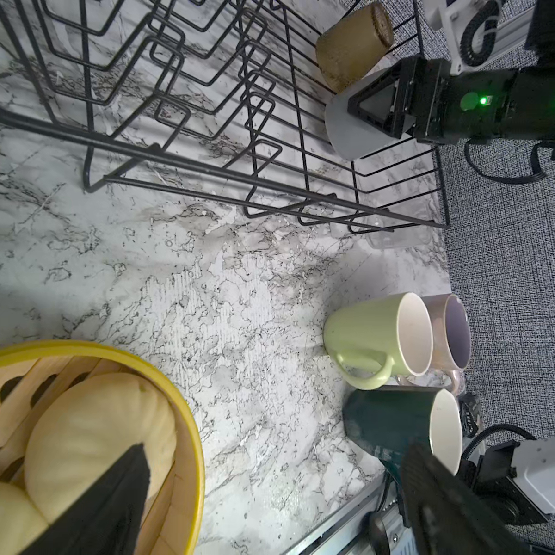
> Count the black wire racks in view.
There is one black wire rack.
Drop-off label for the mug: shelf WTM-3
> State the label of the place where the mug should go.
Shelf WTM-3
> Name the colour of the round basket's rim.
The rim of the round basket is yellow.
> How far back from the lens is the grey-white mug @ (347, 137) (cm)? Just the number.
39
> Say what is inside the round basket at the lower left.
Pale, rounded, pumpkin-like objects
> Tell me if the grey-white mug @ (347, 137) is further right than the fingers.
Yes
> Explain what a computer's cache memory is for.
Cache memory keeps frequently used data close to the processor so it can be reached faster.
